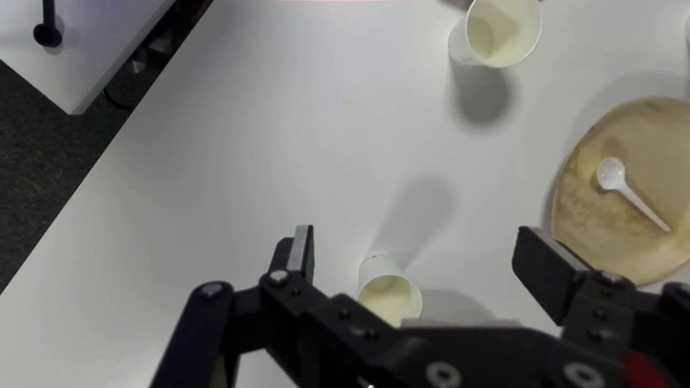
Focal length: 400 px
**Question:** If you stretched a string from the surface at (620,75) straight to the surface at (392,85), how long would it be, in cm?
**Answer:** 28.7 centimetres

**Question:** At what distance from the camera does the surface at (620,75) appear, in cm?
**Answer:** 49.1 centimetres

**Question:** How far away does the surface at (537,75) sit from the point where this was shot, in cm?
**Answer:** 48.3 centimetres

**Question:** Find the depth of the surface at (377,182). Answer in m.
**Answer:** 0.499 metres

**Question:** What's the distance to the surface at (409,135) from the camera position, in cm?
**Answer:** 48.8 centimetres

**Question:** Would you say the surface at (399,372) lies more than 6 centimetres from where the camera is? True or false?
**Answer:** True

